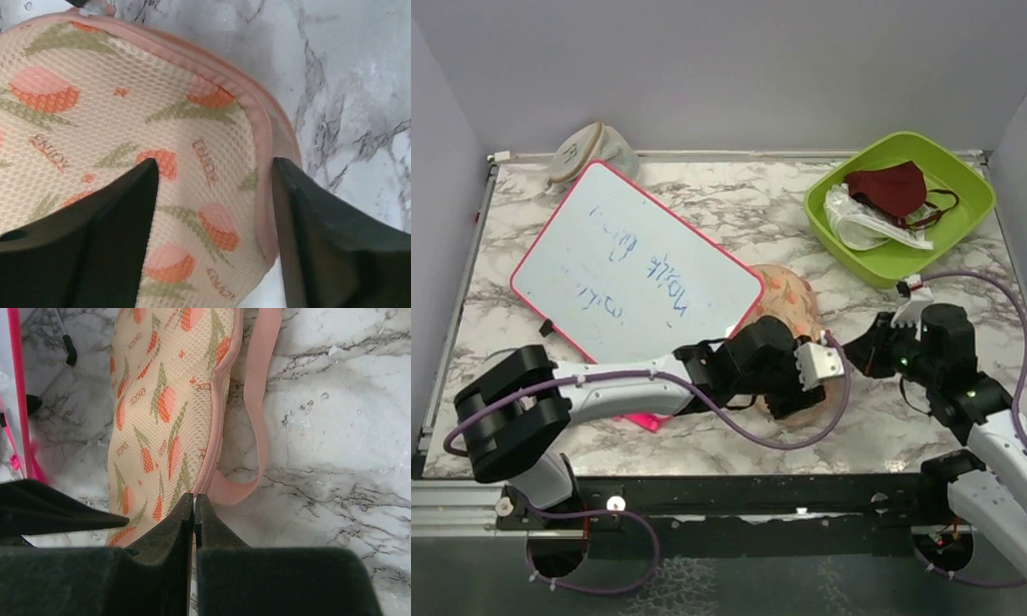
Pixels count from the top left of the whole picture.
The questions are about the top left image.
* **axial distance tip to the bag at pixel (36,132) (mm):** 20
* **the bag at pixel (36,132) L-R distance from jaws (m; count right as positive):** -0.08
